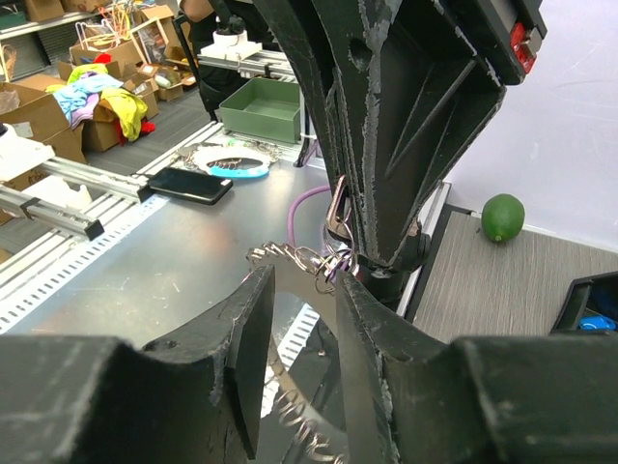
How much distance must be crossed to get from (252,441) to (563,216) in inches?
29.09

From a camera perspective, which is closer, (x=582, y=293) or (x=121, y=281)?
(x=582, y=293)

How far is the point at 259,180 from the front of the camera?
74.8 centimetres

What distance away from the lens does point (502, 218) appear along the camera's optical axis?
1.914 feet

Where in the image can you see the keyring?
(291, 255)

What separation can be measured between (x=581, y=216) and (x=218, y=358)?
765 mm

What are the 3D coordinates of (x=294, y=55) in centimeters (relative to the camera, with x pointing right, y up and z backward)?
(-0.6, 6.1, -13.0)

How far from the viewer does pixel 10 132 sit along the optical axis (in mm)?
746

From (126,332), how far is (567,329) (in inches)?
21.50

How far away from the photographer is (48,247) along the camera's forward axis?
61.1 centimetres

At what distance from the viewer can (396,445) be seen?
61 mm

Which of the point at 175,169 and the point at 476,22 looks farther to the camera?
the point at 175,169

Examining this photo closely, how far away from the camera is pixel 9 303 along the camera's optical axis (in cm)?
52.7

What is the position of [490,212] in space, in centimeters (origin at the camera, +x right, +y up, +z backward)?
(28.7, 3.1, -60.0)

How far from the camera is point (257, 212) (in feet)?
2.212

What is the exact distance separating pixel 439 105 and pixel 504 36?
0.090ft

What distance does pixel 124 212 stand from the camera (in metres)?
0.678

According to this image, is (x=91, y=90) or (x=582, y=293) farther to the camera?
(x=91, y=90)
